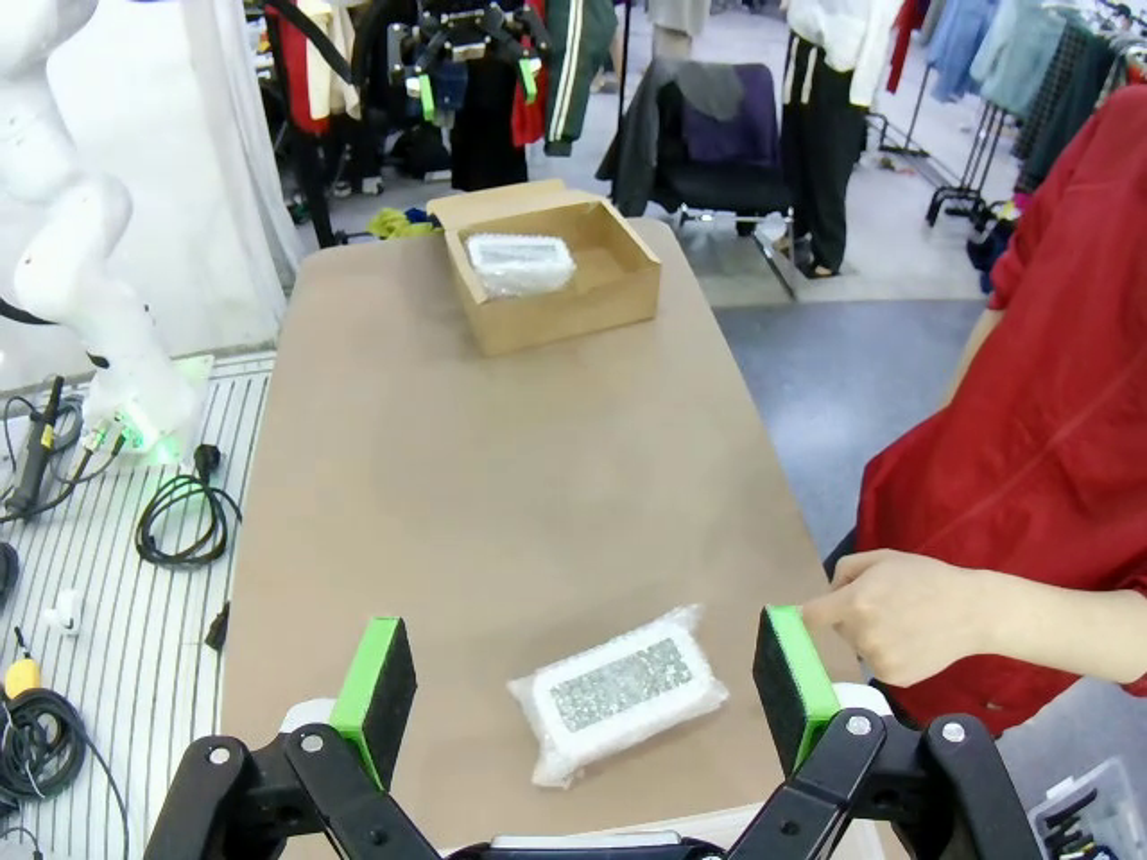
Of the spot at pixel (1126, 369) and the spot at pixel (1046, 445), the spot at pixel (1126, 369) is higher.
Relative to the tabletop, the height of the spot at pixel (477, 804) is 0 cm.
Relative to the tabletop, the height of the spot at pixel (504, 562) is 0 cm.
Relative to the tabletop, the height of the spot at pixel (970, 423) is 14 cm.
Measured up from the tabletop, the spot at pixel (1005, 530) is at 11 cm.
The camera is 55 cm above the tabletop.
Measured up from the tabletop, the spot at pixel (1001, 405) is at 18 cm.
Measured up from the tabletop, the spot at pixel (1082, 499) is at 20 cm.
